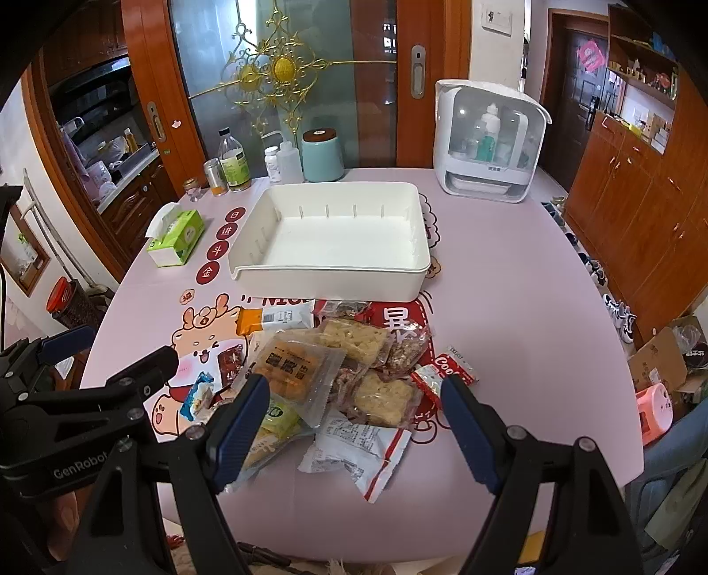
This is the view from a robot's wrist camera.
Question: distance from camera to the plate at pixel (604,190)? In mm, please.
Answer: Plate not found.

Question: Estimate the distance from the camera to the spot at pixel (482,230). In mm, please.
Answer: 535

Question: Find any bin and give the pixel.
Answer: (332,239)

